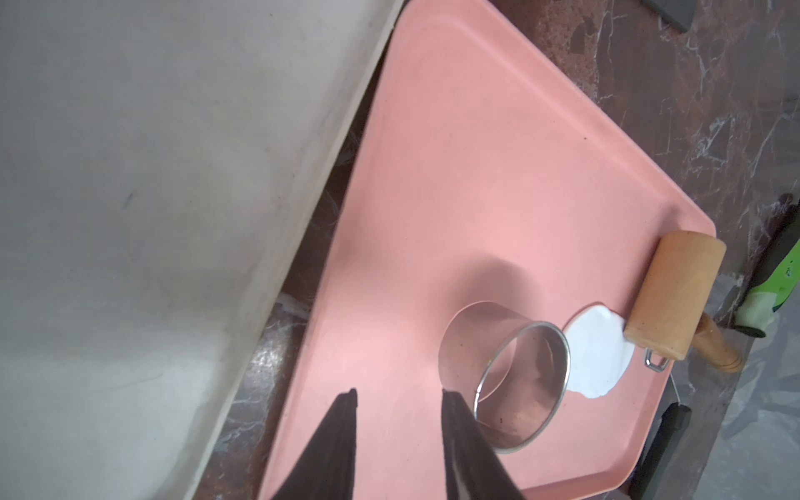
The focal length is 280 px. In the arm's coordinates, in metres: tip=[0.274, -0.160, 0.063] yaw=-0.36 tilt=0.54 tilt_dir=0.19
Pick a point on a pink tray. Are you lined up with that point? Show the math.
Pink tray: pixel (509, 203)
Where the gripper would land: (353, 341)
Gap right in the image ≈ 0.097 m
Gap up in the image ≈ 0.060 m
Image right, in the arm's axes = (cos(yaw), sin(yaw)) = (cos(-0.36), sin(-0.36)) = (0.936, -0.352)
Image up, in the arm's axes = (-sin(yaw), cos(yaw)) = (0.352, 0.936)
Move = gap right × image right + gap up × image up = 0.097 × (0.936, -0.352) + 0.060 × (0.352, 0.936) = (0.112, 0.022) m
Target = tip + move = (0.274, -0.160) + (0.112, 0.022) = (0.386, -0.138) m
Distance to move = √(0.112² + 0.022²) = 0.114 m
Lined up (within 0.02 m)? 0.114 ≥ 0.02, so no
